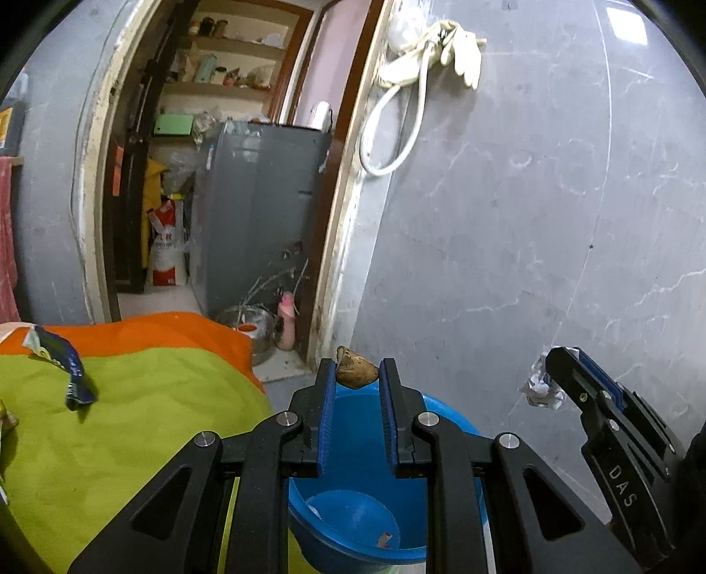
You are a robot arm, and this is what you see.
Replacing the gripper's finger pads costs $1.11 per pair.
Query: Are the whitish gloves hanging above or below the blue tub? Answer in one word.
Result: Above
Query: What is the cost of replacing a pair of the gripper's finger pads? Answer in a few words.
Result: $1.11 per pair
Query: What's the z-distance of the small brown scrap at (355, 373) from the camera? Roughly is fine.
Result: The depth is 12 cm.
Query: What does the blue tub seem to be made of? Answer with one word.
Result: Plastic
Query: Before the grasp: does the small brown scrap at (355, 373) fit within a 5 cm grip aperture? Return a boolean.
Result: true
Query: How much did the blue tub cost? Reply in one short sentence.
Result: The photo doesn't show what the tub cost, so I can't tell.
